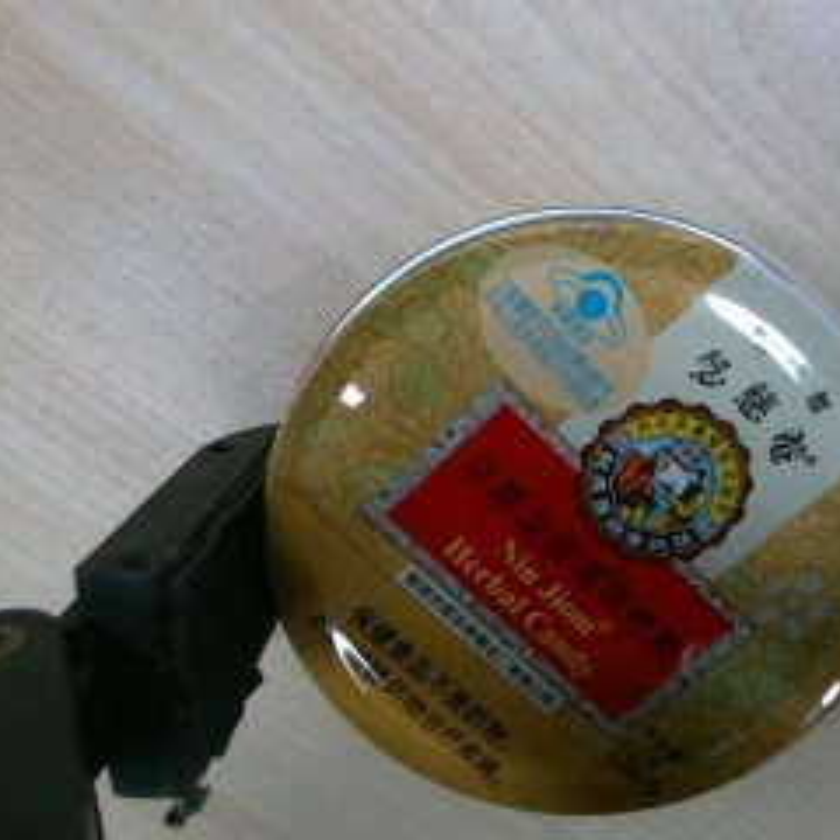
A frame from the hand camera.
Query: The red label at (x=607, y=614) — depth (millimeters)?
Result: 73 mm
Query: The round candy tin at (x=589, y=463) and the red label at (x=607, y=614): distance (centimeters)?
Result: 1.5 cm
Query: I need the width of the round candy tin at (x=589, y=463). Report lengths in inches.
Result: 2.4 in
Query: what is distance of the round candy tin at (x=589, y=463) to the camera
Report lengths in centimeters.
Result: 7.0 cm
